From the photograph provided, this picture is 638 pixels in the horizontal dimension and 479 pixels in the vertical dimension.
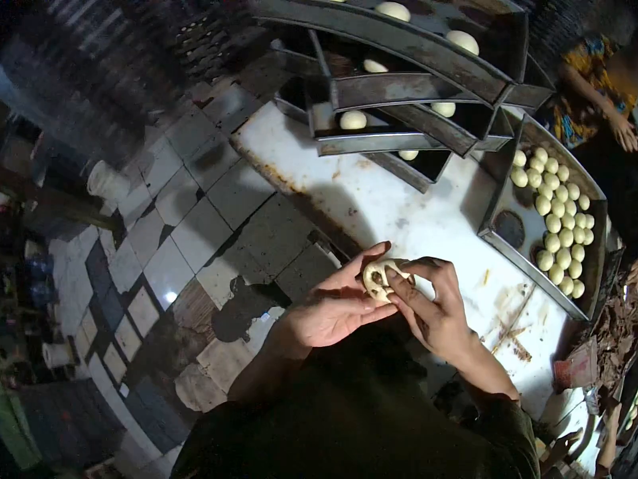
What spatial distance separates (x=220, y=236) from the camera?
145.7 centimetres

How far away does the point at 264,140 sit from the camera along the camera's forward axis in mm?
548

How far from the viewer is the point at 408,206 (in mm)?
481

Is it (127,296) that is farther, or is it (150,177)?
(150,177)

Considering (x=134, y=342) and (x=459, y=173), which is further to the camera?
(x=134, y=342)

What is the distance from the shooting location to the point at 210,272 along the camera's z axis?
1440 mm

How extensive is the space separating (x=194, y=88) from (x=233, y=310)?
194.4 centimetres

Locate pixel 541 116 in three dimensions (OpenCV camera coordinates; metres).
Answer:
(0.925, -0.527, 0.626)

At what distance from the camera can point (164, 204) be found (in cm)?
158.2

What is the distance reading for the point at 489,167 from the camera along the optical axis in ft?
1.594

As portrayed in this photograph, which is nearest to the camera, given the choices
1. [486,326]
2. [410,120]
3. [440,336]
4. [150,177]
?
[440,336]

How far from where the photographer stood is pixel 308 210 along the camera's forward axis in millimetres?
510

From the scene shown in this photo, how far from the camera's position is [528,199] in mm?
444

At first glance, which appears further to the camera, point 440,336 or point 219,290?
point 219,290

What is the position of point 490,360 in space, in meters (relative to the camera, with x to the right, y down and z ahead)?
(0.232, 0.166, 0.249)

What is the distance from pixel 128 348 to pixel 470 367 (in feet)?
7.047

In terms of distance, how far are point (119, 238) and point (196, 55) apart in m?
1.740

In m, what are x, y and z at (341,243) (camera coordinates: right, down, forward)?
(0.044, 0.008, 0.498)

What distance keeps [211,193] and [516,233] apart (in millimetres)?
1638

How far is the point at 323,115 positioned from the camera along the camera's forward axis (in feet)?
1.512

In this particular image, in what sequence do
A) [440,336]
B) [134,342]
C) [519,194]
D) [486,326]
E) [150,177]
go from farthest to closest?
[150,177]
[134,342]
[519,194]
[486,326]
[440,336]

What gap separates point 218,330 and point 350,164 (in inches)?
51.61

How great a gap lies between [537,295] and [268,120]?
0.778 metres
